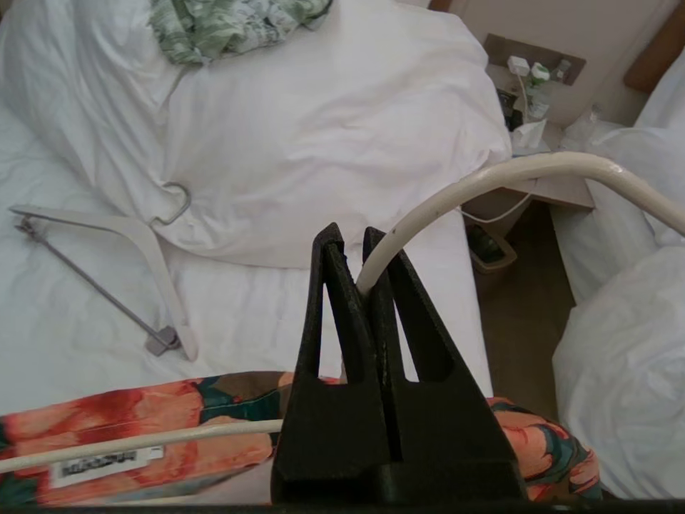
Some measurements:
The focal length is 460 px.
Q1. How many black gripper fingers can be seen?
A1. Two fingers

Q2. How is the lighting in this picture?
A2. The lighting is rather dim and soft, with the bedding looking greyish in places.

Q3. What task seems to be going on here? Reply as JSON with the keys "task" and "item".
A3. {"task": "putting clothing on a hanger", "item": "floral garment"}

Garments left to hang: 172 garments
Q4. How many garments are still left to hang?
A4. There are 172 garments left to hang.

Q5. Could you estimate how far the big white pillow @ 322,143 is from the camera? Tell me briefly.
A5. Its depth is about 0.79 m.

